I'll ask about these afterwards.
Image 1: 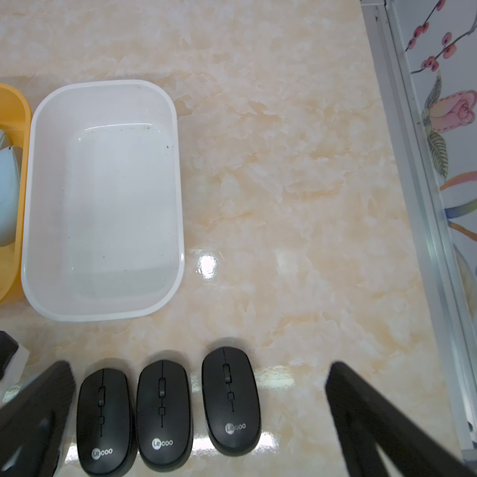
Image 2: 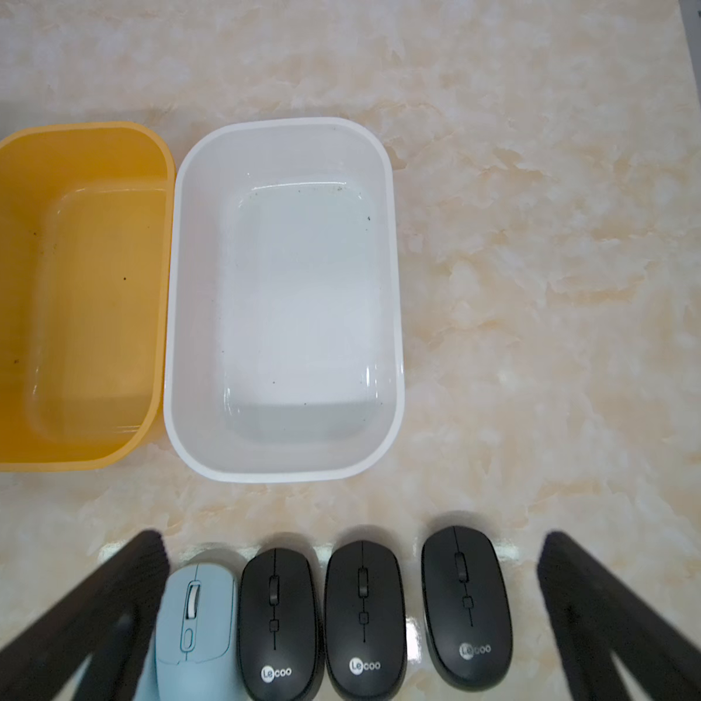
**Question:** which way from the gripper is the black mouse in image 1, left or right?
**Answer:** left

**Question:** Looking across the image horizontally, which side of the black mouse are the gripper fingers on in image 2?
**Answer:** left

